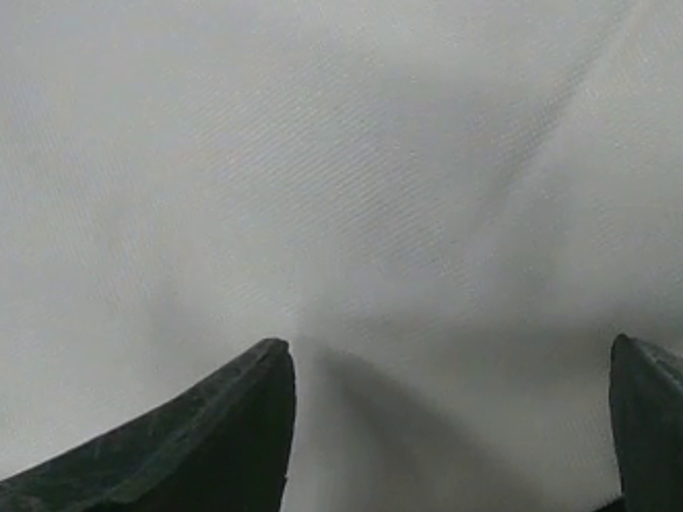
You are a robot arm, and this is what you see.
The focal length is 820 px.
<question>Compute the depth of the point at (209, 36) in camera coordinates. Answer in a sentence.</question>
<answer>The distance from the camera to the point at (209, 36) is 17.1 centimeters.</answer>
<question>I want to know how far the point at (100, 106) is from the camera. Answer in a sentence.</question>
<answer>The range from the camera to the point at (100, 106) is 18.3 centimeters.</answer>
<question>When you look at this photo, can you tell me which of the two, the point at (570, 457) or the point at (182, 321), is positioned farther away from the camera that took it? Answer in a sentence.</question>
<answer>Measured from the camera, the farther of the point at (570, 457) and the point at (182, 321) is the point at (182, 321).</answer>
<question>Estimate the real-world distance between the point at (209, 36) and the point at (100, 106). Answer in a sentence.</question>
<answer>The distance separating the point at (209, 36) and the point at (100, 106) is roughly 3.1 centimeters.</answer>
<question>Okay, how far behind the point at (244, 438) does the point at (50, 19) sit? Answer in a sentence.</question>
<answer>The point at (50, 19) sits deeper in the scene than the point at (244, 438), by 6.9 centimeters.</answer>
<question>The point at (254, 174) is how far from the camera? Answer in a sentence.</question>
<answer>In camera coordinates, the point at (254, 174) has a depth of 16.9 centimeters.</answer>
